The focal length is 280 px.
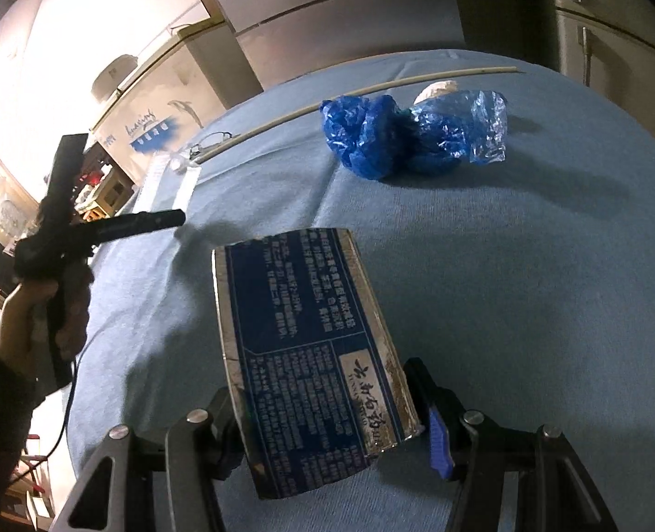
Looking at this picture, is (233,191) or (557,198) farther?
(233,191)

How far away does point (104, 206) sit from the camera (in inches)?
103.39

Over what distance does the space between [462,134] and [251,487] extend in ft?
0.77

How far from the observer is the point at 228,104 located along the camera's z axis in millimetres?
869

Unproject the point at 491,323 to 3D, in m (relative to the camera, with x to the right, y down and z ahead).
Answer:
(0.081, 0.027, 0.121)

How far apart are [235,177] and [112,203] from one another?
3.55 metres

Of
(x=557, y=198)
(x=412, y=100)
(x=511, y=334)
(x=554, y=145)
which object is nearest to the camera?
(x=511, y=334)

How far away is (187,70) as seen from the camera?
29.18 inches

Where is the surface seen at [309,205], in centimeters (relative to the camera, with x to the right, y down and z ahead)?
(-1.5, -4.8, 22.1)

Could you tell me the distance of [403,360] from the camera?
0.420ft

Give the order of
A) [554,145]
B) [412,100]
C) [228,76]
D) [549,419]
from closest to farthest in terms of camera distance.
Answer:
1. [549,419]
2. [554,145]
3. [412,100]
4. [228,76]

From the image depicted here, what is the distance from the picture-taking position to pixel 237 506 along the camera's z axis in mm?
105

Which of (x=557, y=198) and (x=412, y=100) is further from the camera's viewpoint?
(x=412, y=100)

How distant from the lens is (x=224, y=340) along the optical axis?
0.284 ft

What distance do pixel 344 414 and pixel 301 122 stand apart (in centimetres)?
35.0

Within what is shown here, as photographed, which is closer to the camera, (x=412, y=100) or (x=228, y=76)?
(x=412, y=100)

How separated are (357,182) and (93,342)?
0.34 m

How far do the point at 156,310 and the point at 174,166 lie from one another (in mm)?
147

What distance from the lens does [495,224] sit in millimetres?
152

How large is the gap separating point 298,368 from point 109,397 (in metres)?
0.23

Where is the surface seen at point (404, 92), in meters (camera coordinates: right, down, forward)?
(0.095, -0.221, 0.302)

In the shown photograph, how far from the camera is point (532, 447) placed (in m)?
0.06

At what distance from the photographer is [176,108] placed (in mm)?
905
